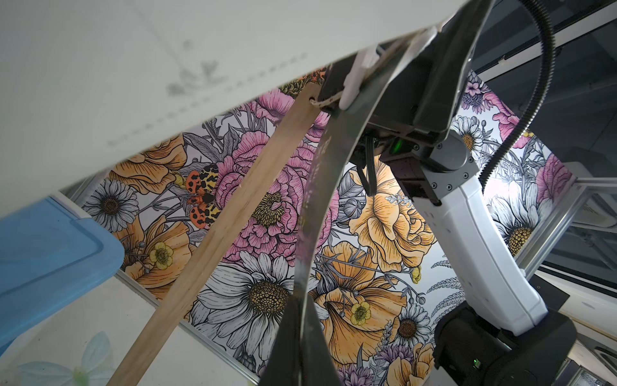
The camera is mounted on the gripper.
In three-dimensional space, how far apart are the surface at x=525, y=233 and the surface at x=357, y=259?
It comes to 51.2 cm.

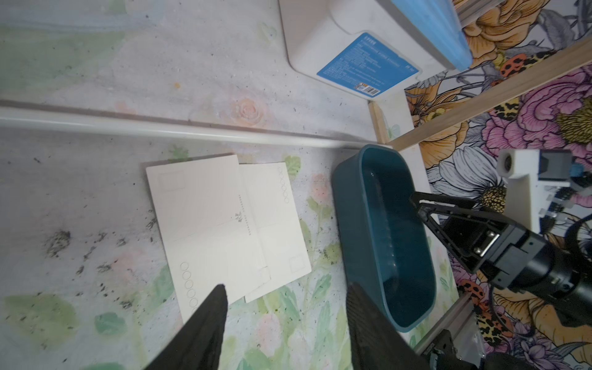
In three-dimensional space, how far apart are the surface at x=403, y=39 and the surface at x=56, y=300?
It comes to 46.5 cm.

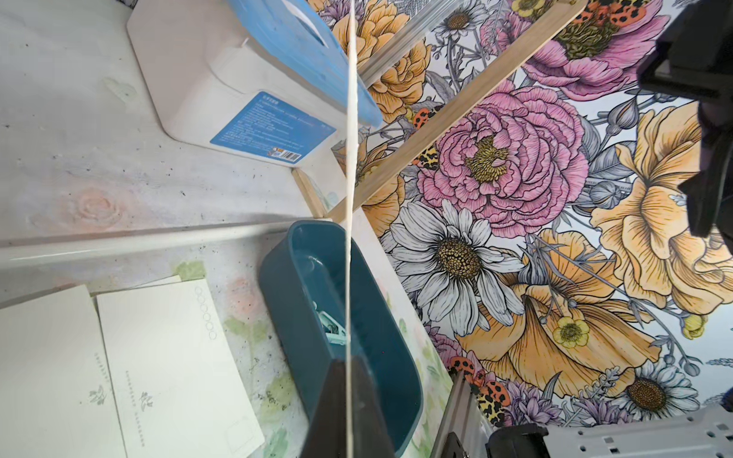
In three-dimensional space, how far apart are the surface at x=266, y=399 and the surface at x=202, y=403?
It comes to 6.5 cm.

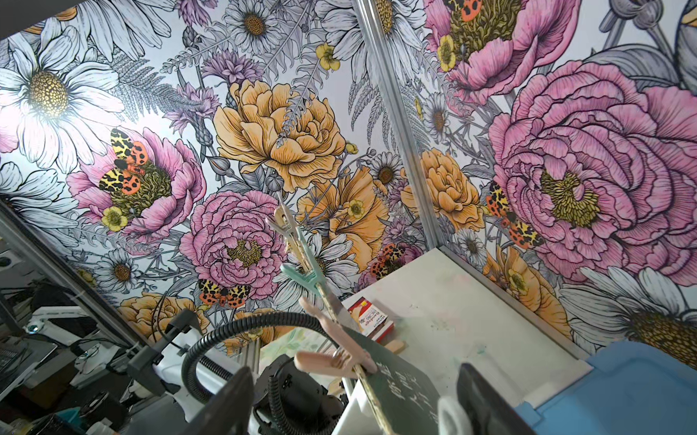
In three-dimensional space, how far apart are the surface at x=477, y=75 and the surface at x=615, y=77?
It comes to 21.9 cm.

